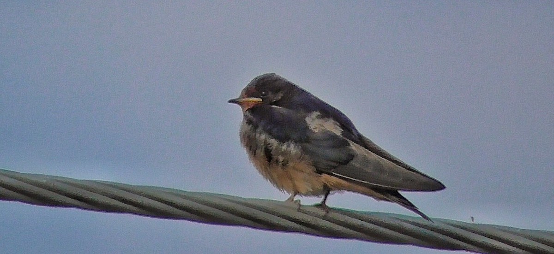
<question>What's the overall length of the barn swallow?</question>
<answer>135 millimeters</answer>
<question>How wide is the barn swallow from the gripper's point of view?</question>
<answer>59 millimeters</answer>
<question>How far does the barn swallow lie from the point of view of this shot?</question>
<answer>697 millimeters</answer>
